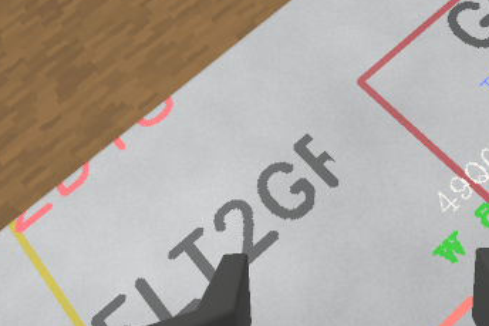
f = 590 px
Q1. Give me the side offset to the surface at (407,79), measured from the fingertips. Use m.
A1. 0.018 meters right.

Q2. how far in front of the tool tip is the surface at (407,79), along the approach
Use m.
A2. Approx. 0.058 meters.

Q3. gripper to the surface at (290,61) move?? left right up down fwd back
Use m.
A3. I'd say 0.016 meters left, 0.038 meters up and 0.067 meters forward.

